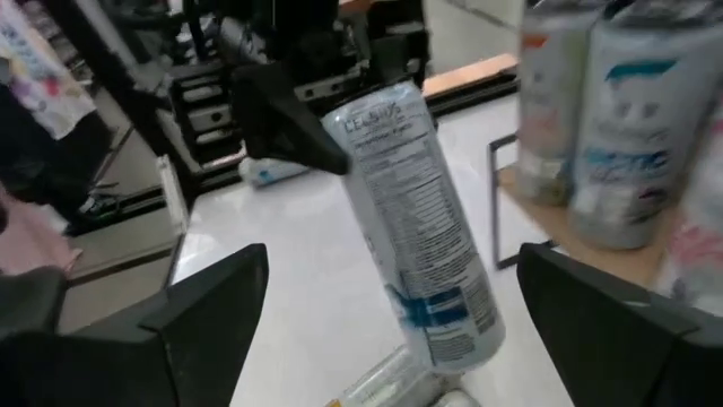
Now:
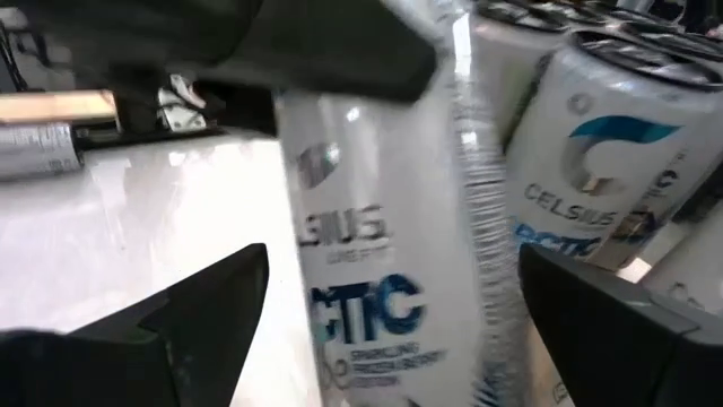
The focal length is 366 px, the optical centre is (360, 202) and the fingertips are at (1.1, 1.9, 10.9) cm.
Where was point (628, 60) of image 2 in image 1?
[638, 19]
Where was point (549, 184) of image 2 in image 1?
[602, 117]
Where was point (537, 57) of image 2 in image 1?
[584, 32]
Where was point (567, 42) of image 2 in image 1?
[599, 17]
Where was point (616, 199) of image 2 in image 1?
[658, 119]
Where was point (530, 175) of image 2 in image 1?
[591, 113]
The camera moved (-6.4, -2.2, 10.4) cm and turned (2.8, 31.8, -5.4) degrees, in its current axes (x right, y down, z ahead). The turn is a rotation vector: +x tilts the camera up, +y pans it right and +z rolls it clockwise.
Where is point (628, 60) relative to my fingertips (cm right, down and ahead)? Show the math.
Same point in image 1: (638, 19)
Lens distortion: small
With the camera's turn undone = (638, 19) rotated by (-2.8, -31.8, 5.4) degrees = (403, 88)
Shift in x = 403 - 628 = -225 px
Pixels from centre = 403 - 360 = 43 px
Depth = (focal length * move right - pixels from centre * move ahead) / shift = (366 * (-6.4) - 43 * 10.4) / (-225) = (-2342.4 - 447.2) / (-225) = -2789.6 / (-225) = 12.4 cm
Right of the camera = (x - centre x) * depth / focal length = (628 - 360) * 12.4 / 366 = 9.1 cm
Down from the camera = (y - centre y) * depth / focal length = (60 - 202) * 12.4 / 366 = -4.8 cm
From the fingertips = (right, down, depth) - fingertips = (9.1, -4.8, 12.4) - (1.1, 1.9, 10.9) = (8.0, -6.7, 1.5) cm
Between the fingers? no
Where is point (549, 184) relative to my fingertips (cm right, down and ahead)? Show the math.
Same point in image 1: (602, 117)
Lens distortion: small
With the camera's turn undone = (602, 117) rotated by (-2.8, -31.8, 5.4) degrees = (375, 159)
Shift in x = 375 - 549 = -174 px
Pixels from centre = 375 - 360 = 15 px
Depth = (focal length * move right - pixels from centre * move ahead) / shift = (366 * (-6.4) - 15 * 10.4) / (-174) = (-2342.4 - 156) / (-174) = -2498.4 / (-174) = 14.4 cm
Right of the camera = (x - centre x) * depth / focal length = (549 - 360) * 14.4 / 366 = 7.4 cm
Down from the camera = (y - centre y) * depth / focal length = (184 - 202) * 14.4 / 366 = -0.7 cm
From the fingertips = (right, down, depth) - fingertips = (7.4, -0.7, 14.4) - (1.1, 1.9, 10.9) = (6.3, -2.6, 3.5) cm
Between the fingers? no
